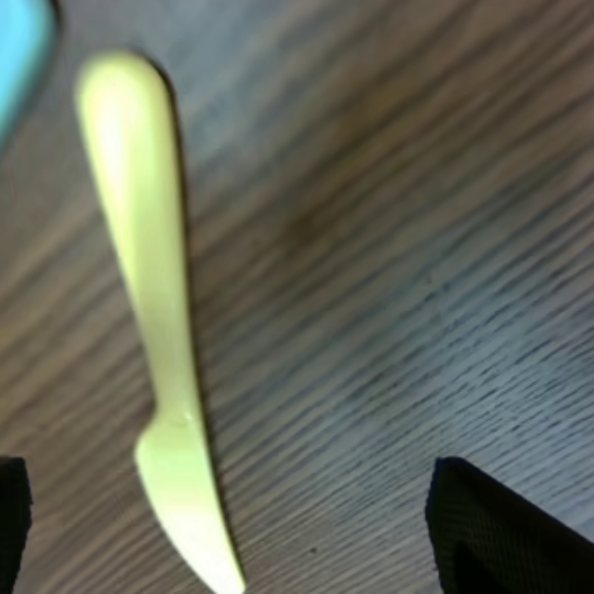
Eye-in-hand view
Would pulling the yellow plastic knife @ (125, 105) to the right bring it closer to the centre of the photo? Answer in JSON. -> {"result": "yes"}
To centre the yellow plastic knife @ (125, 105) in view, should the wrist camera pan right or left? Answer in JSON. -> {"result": "left"}
